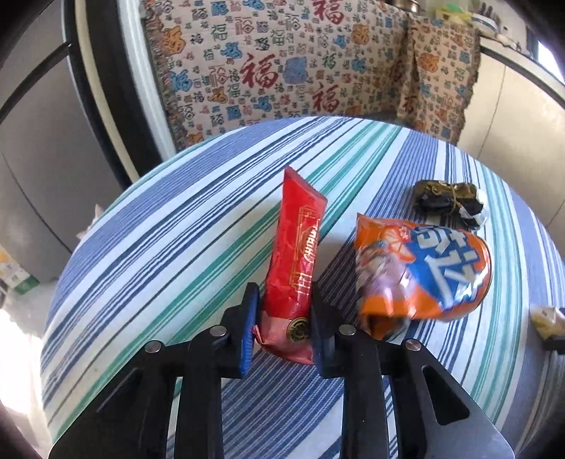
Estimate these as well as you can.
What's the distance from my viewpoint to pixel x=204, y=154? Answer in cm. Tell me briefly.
Looking through the camera, pixel x=204, y=154 is about 23.6 cm away.
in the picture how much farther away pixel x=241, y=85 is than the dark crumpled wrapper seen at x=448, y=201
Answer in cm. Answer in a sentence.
The camera's distance to pixel x=241, y=85 is greater than its distance to the dark crumpled wrapper seen at x=448, y=201 by 40.8 cm.
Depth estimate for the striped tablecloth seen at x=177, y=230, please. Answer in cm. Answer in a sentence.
The photo places the striped tablecloth seen at x=177, y=230 at a depth of 16.0 cm.
